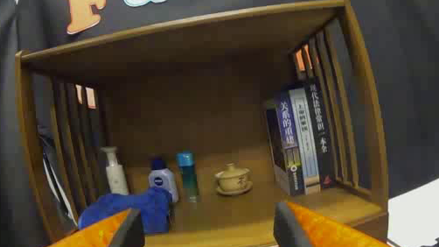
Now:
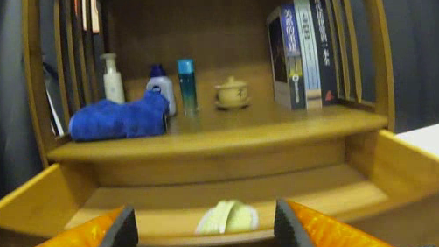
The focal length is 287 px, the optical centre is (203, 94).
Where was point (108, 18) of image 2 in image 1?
[105, 110]
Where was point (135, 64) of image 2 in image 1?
[135, 153]
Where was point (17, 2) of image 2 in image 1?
[15, 71]
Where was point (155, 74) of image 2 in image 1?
[156, 166]
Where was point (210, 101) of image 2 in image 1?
[211, 187]
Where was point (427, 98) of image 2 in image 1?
[427, 145]
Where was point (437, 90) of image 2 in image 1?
[437, 136]
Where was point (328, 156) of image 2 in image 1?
hidden
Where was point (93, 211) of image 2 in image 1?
out of view
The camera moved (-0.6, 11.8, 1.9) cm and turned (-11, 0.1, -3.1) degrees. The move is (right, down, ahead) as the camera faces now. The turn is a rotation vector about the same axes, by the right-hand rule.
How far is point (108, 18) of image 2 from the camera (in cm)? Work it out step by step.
Match in image 1: (105, 110)
Lens distortion: too large to triangulate
Depth by eye ~ 76.3 cm
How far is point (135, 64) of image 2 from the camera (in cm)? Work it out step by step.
Match in image 1: (135, 153)
Lens distortion: too large to triangulate
Depth by eye ~ 77.5 cm
